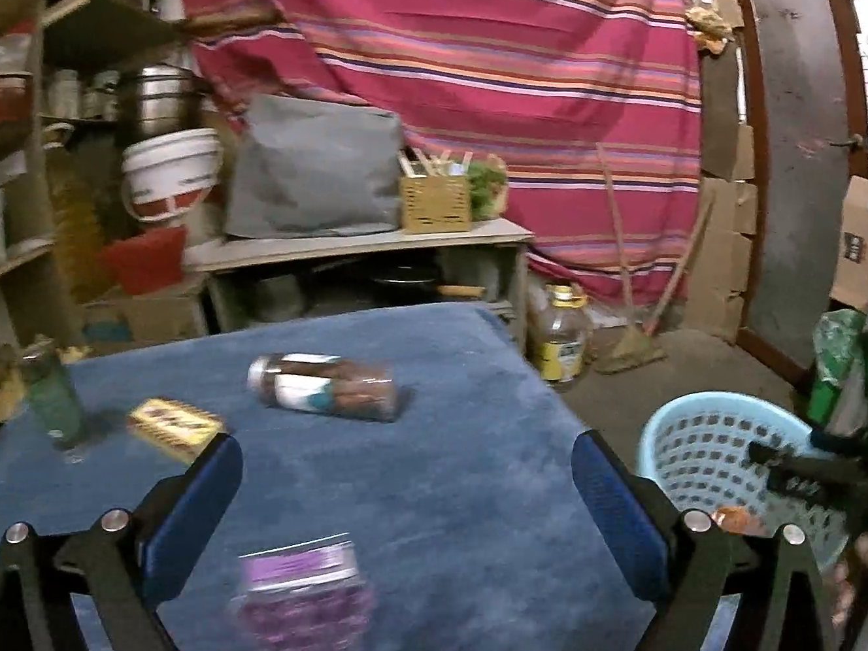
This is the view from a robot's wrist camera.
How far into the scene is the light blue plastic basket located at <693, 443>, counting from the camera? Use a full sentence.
From the lens, the light blue plastic basket located at <693, 443> is about 35.9 cm away.
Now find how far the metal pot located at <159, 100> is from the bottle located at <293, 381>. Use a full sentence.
Measured point to point, the bottle located at <293, 381> and the metal pot located at <159, 100> are 97.1 cm apart.
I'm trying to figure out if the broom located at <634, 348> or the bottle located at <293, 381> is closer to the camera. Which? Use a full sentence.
In the depth comparison of the broom located at <634, 348> and the bottle located at <293, 381>, the closer one is the bottle.
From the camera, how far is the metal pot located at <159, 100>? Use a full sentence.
The estimated depth of the metal pot located at <159, 100> from the camera is 82.6 cm.
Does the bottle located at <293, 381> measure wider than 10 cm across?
no
